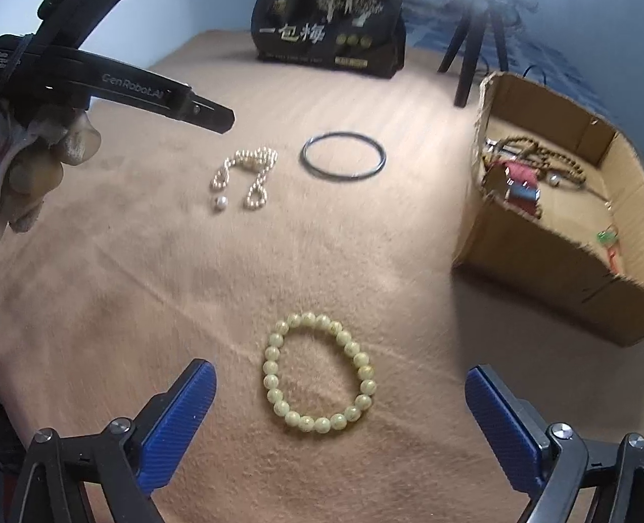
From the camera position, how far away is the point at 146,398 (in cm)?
14.0

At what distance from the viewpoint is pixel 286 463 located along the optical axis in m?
0.12

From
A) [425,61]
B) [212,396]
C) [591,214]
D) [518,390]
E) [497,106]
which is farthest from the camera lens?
[425,61]

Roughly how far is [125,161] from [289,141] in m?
0.18

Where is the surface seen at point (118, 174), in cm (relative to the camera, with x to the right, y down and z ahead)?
(-21.0, -9.0, 26.1)

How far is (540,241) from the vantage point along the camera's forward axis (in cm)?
12.2

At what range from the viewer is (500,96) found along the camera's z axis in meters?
0.27

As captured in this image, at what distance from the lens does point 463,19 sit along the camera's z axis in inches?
11.84

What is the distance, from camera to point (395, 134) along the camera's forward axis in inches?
10.67

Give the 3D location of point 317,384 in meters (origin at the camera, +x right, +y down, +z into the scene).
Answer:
(-0.003, 0.061, 0.145)

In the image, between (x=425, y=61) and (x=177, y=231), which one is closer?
(x=177, y=231)

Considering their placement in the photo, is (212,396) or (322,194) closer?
(212,396)

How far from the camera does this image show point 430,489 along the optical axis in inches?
4.33

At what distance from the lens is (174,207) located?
0.730ft

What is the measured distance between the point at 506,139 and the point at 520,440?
11.10 inches

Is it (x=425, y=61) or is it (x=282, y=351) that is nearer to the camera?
(x=282, y=351)

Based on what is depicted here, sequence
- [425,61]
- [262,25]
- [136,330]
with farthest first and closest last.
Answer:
[425,61], [262,25], [136,330]

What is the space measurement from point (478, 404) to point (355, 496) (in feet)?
0.24

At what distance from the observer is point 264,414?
13.7cm

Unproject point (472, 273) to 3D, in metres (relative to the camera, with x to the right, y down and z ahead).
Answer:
(0.093, 0.007, 0.176)

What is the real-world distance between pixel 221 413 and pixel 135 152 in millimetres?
287

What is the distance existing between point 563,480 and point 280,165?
0.26 metres

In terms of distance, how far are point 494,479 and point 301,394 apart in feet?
0.36
